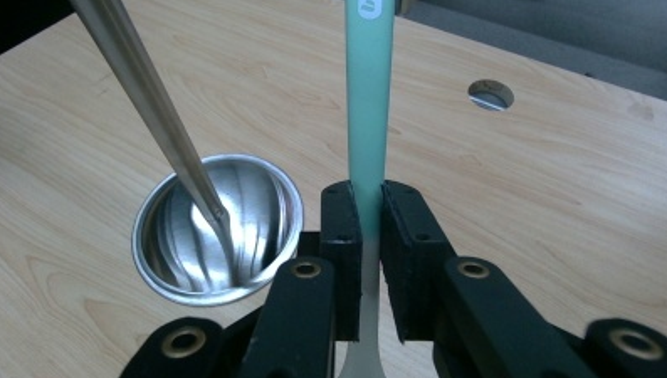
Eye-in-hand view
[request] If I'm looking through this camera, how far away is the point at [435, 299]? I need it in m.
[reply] 0.076 metres
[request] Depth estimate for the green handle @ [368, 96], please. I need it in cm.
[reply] 8.8 centimetres
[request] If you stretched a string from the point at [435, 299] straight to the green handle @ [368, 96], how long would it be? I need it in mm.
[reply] 49 millimetres
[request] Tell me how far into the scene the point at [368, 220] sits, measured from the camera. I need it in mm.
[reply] 105 millimetres
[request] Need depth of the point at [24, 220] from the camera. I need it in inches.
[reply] 12.9 inches
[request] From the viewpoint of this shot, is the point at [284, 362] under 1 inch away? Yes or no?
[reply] no
